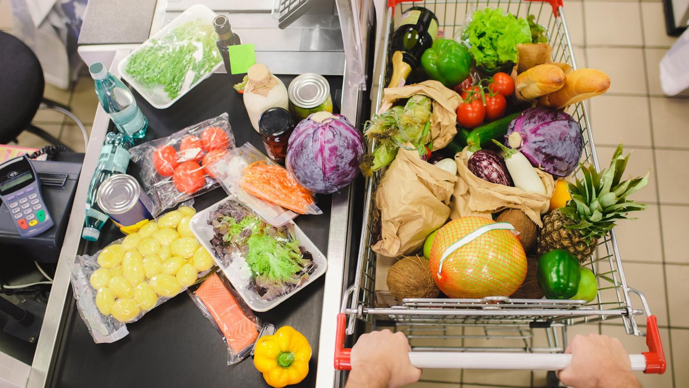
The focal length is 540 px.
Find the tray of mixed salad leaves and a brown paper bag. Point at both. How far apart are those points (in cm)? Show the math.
Tray of mixed salad leaves: at (257, 253), depth ≈ 95.6 cm
Brown paper bag: at (411, 204), depth ≈ 94.6 cm
Difference across the image ≈ 28.4 cm
Depth difference = 95.6 - 94.6 = 1.0 cm
Total distance = √(difference across the image² + depth difference²) = √(28.4² + 1.0²) = 28.4 cm
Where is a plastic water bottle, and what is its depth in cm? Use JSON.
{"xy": [103, 172], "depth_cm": 103.5}
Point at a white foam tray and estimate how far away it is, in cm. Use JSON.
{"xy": [244, 288], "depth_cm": 94.8}
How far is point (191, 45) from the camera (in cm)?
114.9
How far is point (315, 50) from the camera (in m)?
1.15
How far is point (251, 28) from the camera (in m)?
1.18
